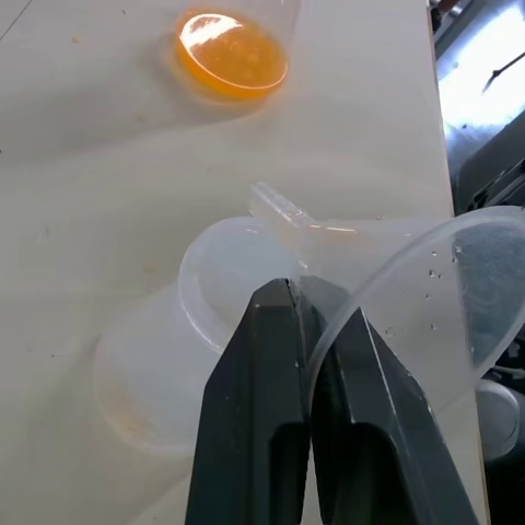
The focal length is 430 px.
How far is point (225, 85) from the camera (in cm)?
30.9
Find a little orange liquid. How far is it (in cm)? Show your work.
Position in the image: (231, 55)
Edge pixels: (177, 44), (287, 67)
Size in the image = √((287 − 177)² + (67 − 44)²) = 112 px
True size ≈ 8.7 cm
Depth = focal length × true size / size in the image = 430 × 8.7 / 112 = 33.4 cm
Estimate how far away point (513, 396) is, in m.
0.36
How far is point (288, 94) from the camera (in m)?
0.33
